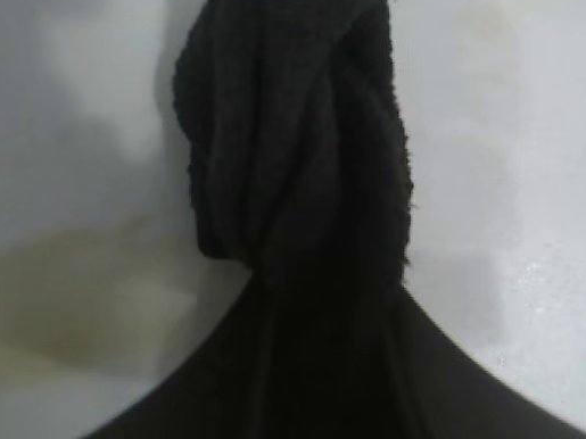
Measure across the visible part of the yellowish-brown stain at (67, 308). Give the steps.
True span ~ 2.9 cm
Opposite edges: (57, 232), (77, 372)
Span in pixels = sqrt((77 - 57)**2 + (372 - 232)**2) = 141 px
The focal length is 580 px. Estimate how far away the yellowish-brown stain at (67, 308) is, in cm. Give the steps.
Depth = focal length * true span / span in pixels = 580 * 2.9 / 141 = 11.9 cm
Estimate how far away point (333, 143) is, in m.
0.103
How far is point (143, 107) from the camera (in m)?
0.125
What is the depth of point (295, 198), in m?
0.103
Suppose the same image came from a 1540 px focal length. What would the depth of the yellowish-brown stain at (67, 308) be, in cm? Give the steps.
Depth = focal length * true span / span in pixels = 1540 * 2.9 / 141 = 31.7 cm
